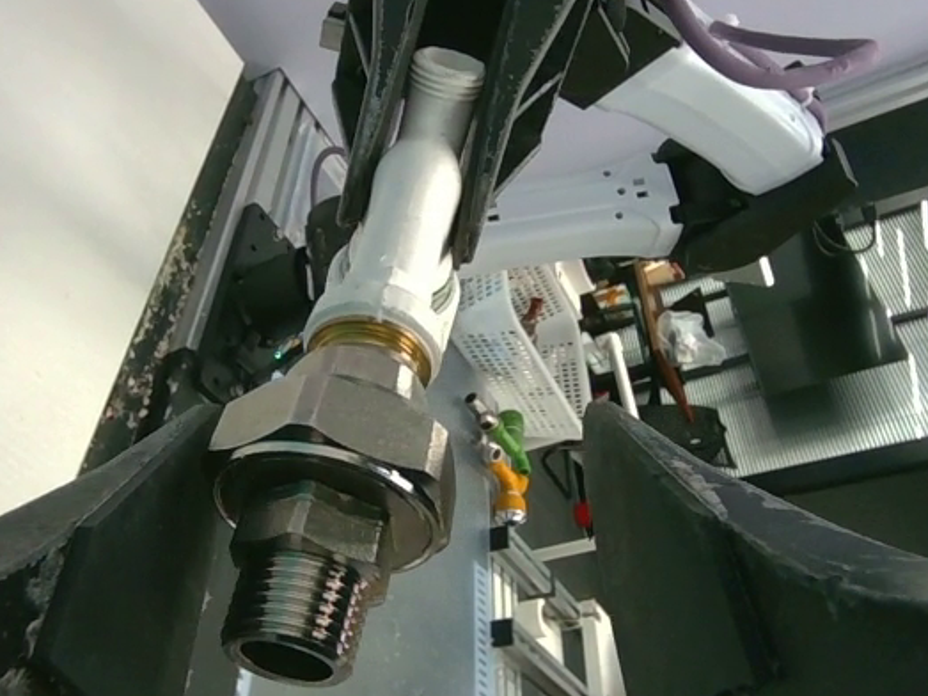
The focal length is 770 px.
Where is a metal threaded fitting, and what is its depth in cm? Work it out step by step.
Pixel: (293, 622)
Endpoints: (231, 601), (358, 632)
Size in pixels = sqrt((358 - 231)^2 + (632 - 601)^2) = 131 px
Actual size ≈ 1.9 cm
Distance = focal length * actual size / size in pixels = 770 * 1.9 / 131 = 11.2 cm
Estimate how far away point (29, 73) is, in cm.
48.0
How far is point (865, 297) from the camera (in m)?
3.96
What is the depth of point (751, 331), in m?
4.13
